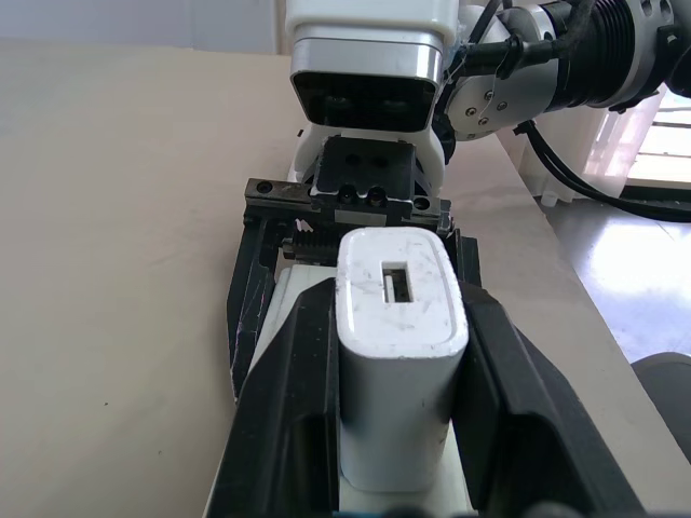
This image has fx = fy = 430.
From where the camera stands, is point (649, 478) or the white charger at (400, 357) closer?
the white charger at (400, 357)

how about point (344, 355), is it farther than 12 cm from the camera
True or false?
false

Measure the white charger at (400, 357) to point (350, 248), straight line. (in centimetres)
roughly 3.1 cm

What distance is point (544, 146) from the camera at? (in centimetres)
roughly 28.3 cm

What's the range from the camera to point (350, 248)? (in centimetres)
roughly 9.1 cm

When you look at this photo, can you tell me which of the two, point (414, 234) or point (570, 314), is positioned farther away from the camera that took it?
point (570, 314)

camera to point (317, 295) distance pls
(in centimetres)
roughly 8.2 cm

